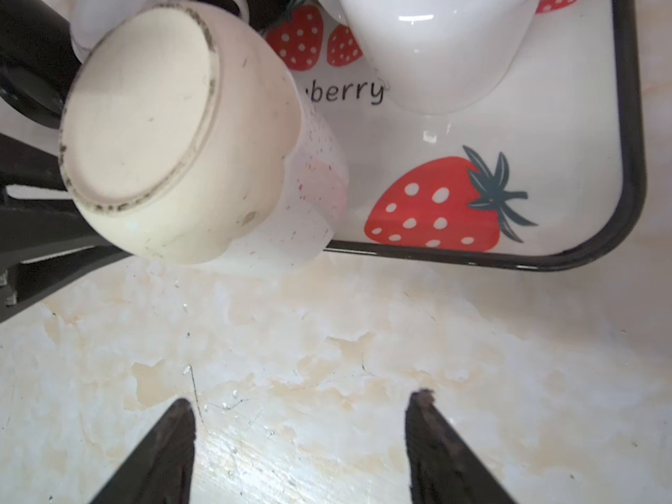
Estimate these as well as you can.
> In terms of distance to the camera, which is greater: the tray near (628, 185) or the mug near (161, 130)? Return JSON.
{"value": "tray"}
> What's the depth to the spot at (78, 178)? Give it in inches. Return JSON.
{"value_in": 4.3}
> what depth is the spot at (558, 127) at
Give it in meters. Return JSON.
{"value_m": 0.202}
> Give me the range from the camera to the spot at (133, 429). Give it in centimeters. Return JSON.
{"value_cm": 25.0}
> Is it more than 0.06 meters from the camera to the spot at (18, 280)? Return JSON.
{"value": true}
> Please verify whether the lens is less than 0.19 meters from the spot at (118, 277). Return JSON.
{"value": false}
